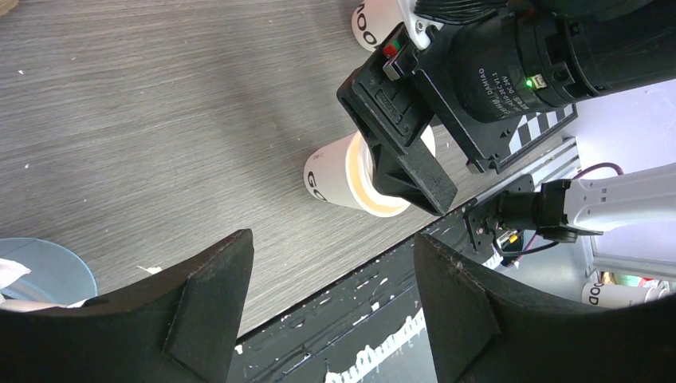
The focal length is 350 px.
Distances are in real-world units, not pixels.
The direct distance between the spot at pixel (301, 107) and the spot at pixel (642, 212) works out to 38 cm.
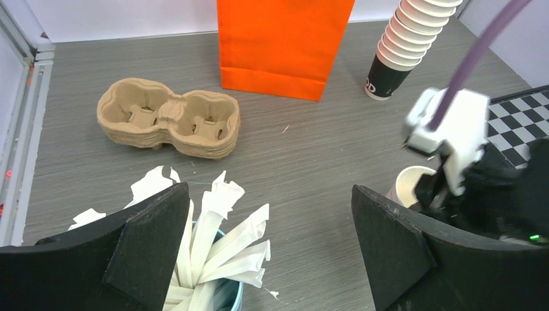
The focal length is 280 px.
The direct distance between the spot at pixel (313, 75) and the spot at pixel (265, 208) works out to 39 cm.
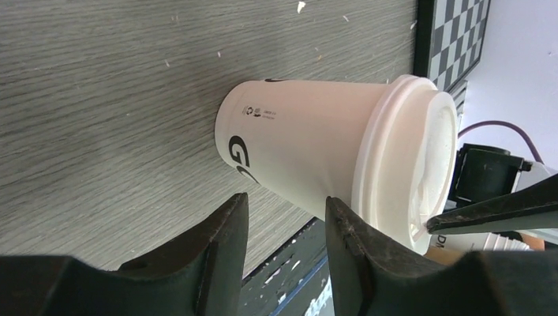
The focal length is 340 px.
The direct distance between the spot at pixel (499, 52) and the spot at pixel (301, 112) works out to 66 cm.
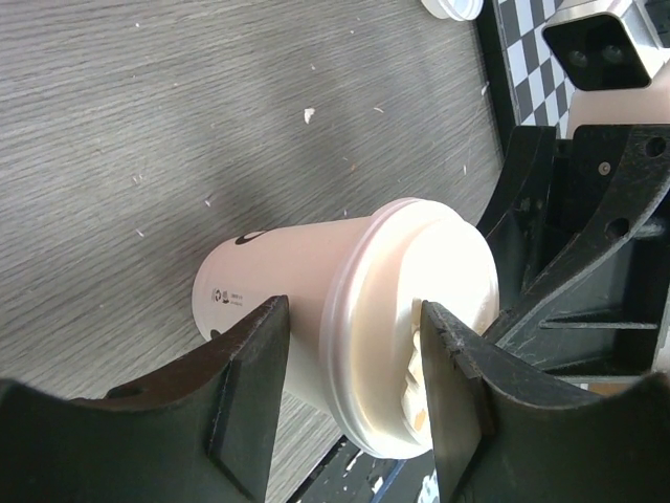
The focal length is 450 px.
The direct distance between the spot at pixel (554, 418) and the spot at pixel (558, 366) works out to 15 cm.
